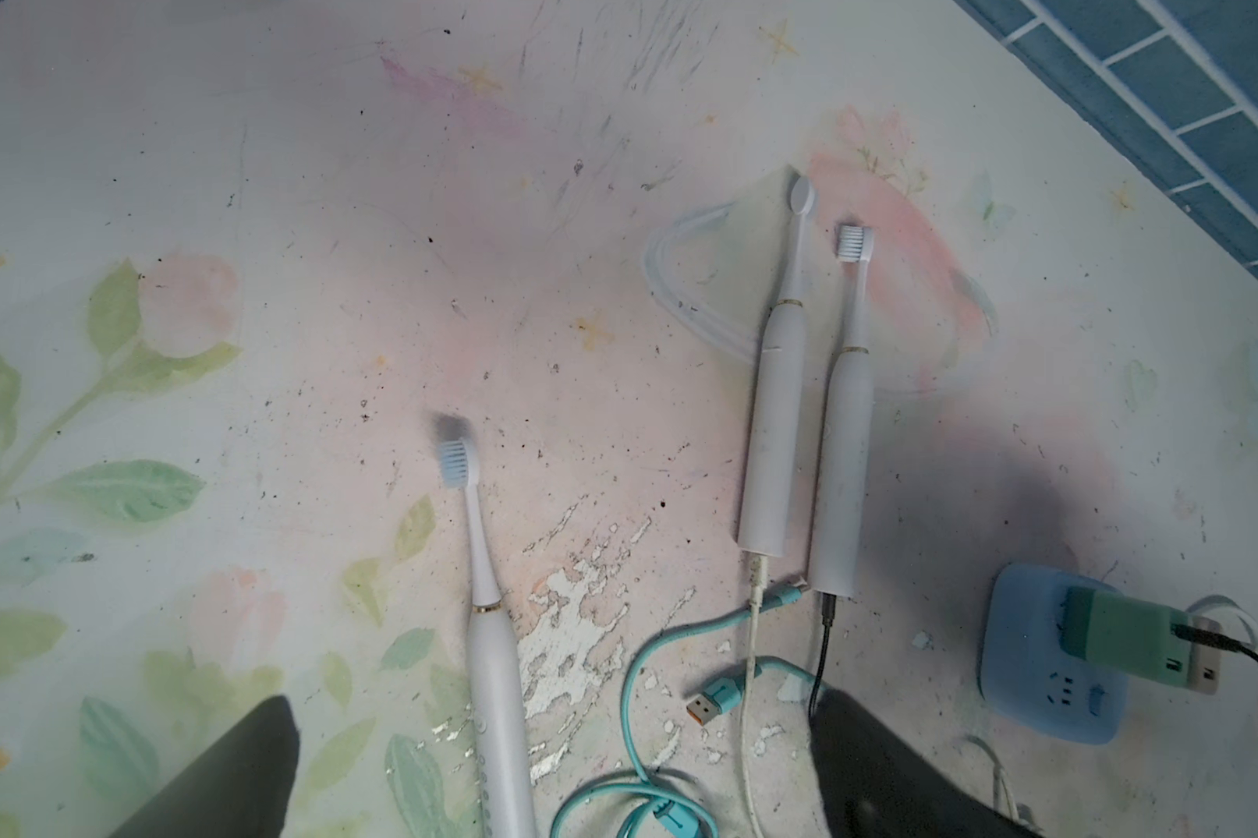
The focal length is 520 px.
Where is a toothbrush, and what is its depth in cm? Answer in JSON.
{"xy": [848, 401], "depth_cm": 31.1}
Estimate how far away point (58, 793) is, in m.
0.212
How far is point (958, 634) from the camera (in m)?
0.346
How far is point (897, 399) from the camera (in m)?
0.342
